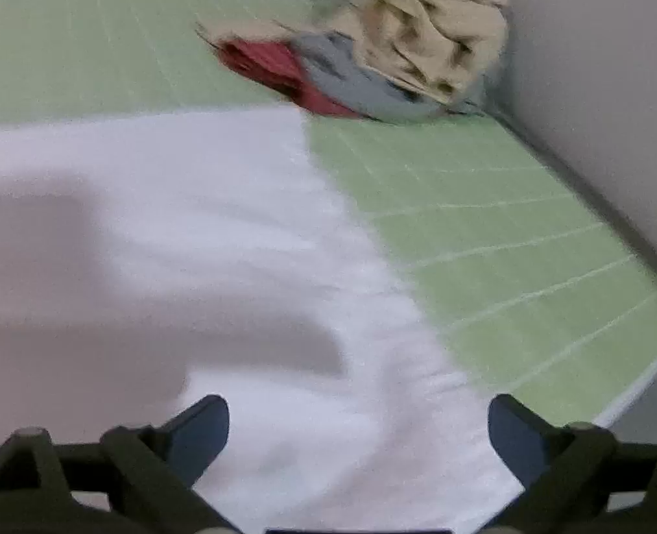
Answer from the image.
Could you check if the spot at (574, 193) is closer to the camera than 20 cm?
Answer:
No
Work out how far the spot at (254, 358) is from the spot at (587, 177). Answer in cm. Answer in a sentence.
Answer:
The direct distance between the spot at (254, 358) and the spot at (587, 177) works out to 44.0 cm.
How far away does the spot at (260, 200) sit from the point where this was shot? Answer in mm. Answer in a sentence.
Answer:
In this image, the depth of the spot at (260, 200) is roughly 285 mm.
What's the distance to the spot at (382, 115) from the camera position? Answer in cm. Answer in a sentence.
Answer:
From where the picture was taken, the spot at (382, 115) is about 40.8 cm away.
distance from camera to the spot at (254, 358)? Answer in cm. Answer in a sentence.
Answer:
Seen from the camera, the spot at (254, 358) lies at a depth of 20.7 cm.
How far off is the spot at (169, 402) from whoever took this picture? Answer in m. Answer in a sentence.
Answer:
The spot at (169, 402) lies at roughly 0.178 m from the camera.
